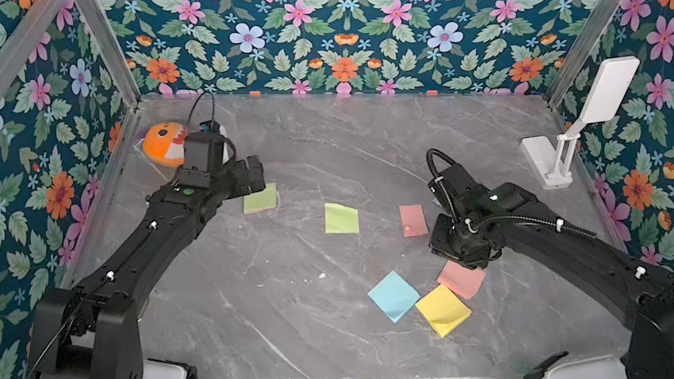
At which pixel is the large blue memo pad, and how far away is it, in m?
(394, 295), 0.882 m
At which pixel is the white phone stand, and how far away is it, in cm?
(552, 169), 101.3 cm
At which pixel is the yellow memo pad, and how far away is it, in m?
(443, 310), 0.858 m
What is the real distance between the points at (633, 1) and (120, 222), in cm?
123.6
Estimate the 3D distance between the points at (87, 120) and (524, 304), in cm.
105.4
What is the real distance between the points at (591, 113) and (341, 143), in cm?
55.0
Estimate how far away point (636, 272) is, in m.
0.469
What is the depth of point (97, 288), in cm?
45.8
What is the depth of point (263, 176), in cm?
81.1
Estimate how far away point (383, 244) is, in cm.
95.3
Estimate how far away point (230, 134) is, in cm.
115.6
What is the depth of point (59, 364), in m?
0.441
